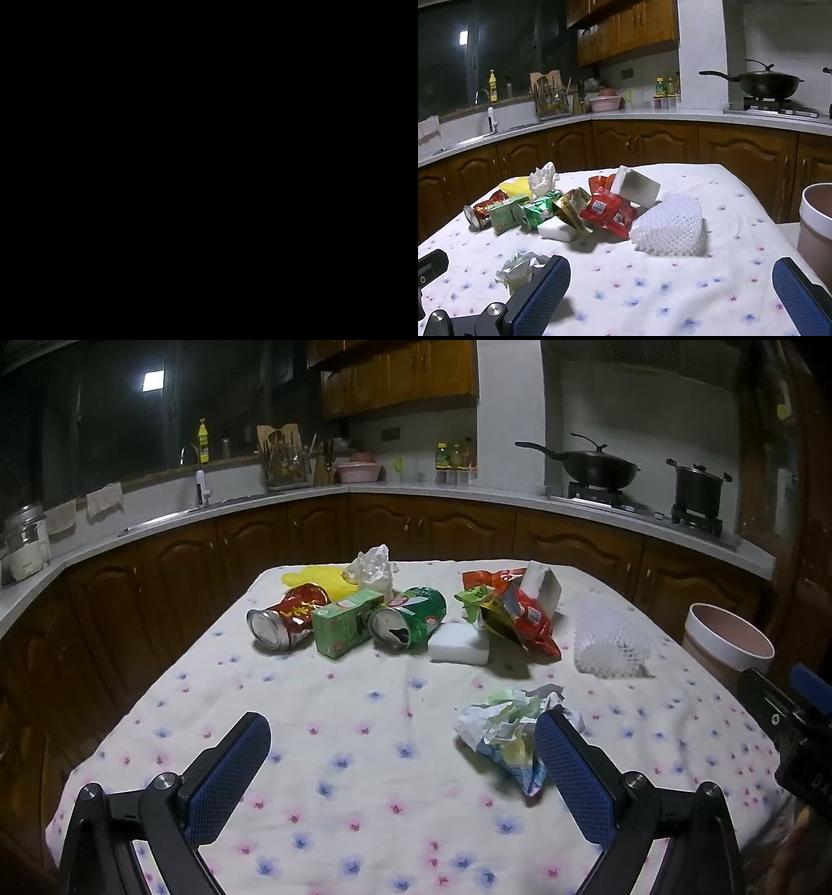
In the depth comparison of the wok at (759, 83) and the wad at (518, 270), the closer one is the wad.
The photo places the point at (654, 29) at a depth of 1430 mm.
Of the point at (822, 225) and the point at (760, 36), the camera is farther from the point at (760, 36).
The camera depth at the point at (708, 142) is 1031 mm.
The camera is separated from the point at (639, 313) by 203 mm.
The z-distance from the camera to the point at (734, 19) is 1142 mm.
